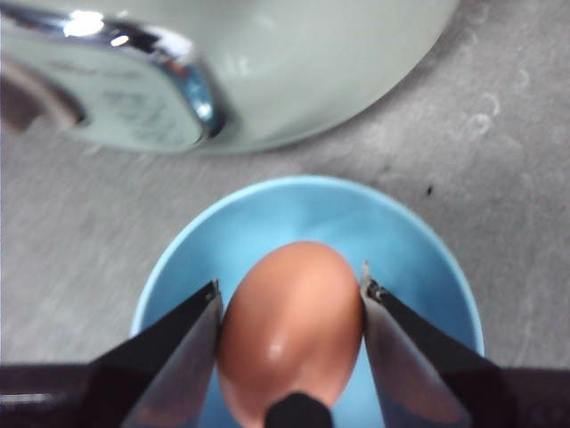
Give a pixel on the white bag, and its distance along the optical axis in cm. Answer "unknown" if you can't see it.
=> unknown
Give the pixel coordinates of an egg. Answer "unknown" if you can't see it.
=> (292, 325)
